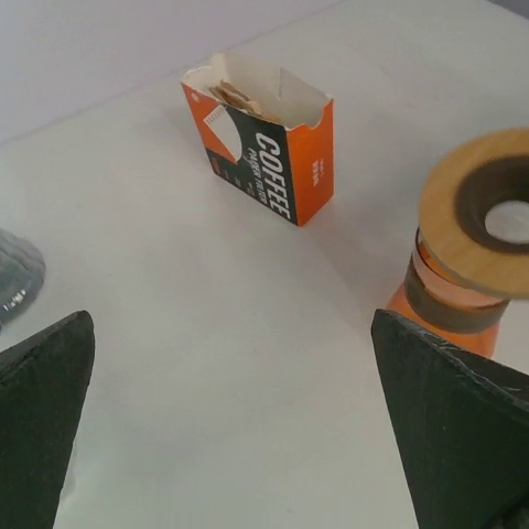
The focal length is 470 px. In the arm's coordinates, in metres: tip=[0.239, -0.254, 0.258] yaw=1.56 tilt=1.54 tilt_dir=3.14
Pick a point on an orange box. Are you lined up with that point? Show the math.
Orange box: at (269, 143)
Spot straight below the gripper: (271, 496)
Error right in the picture ≈ 0.014 m
Error up in the picture ≈ 0.256 m
Picture right, in the arm's axes = (cos(yaw), sin(yaw)) = (cos(1.56), sin(1.56)) = (0.011, 1.000)
Picture up, in the arm's axes = (-sin(yaw), cos(yaw)) = (-1.000, 0.011)
Move = error right × picture right + error up × picture up = 0.014 × (0.011, 1.000) + 0.256 × (-1.000, 0.011) = (-0.256, 0.017) m
New position = tip + move = (0.239, -0.254) + (-0.256, 0.017) = (-0.017, -0.237) m
Distance to move = √((-0.256)² + 0.017²) = 0.257 m
Lined up (within 0.02 m)? 0.257 ≥ 0.02, so no
